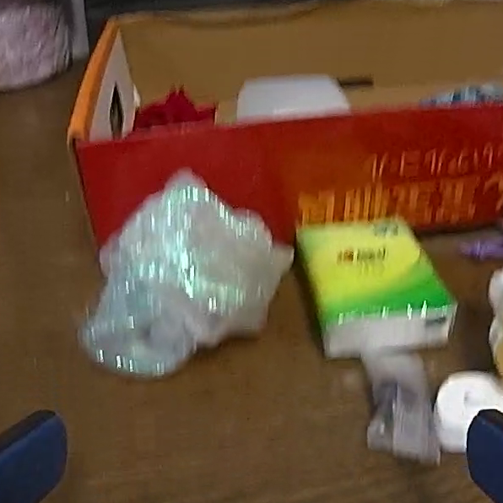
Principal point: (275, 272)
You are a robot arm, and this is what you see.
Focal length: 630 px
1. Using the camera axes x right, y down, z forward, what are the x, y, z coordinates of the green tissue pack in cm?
(4.0, 1.0, 23.7)
